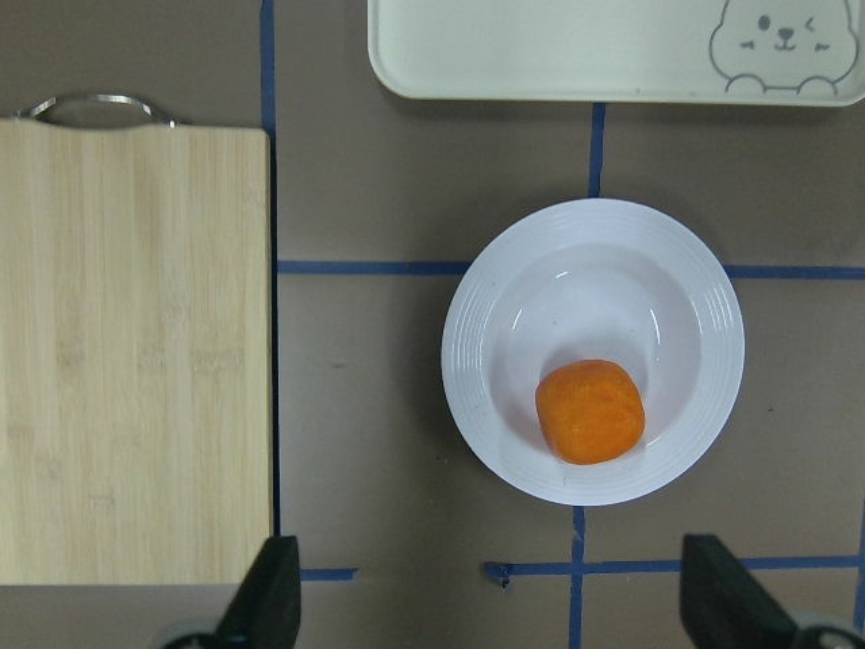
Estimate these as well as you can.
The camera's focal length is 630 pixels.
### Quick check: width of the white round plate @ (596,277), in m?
Width-wise, the white round plate @ (596,277) comes in at 0.221 m.

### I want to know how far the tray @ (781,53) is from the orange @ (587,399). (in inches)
Taking depth into account, the tray @ (781,53) and the orange @ (587,399) are 11.8 in apart.

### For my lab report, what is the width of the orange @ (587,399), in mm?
For the orange @ (587,399), the width is 70 mm.

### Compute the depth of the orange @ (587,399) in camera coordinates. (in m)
Relative to the camera, the orange @ (587,399) sits at a depth of 0.422 m.

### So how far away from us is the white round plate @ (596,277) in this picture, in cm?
Seen from the camera, the white round plate @ (596,277) lies at a depth of 46.6 cm.

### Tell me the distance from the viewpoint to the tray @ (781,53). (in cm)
Measured from the camera, the tray @ (781,53) is 46.4 cm away.

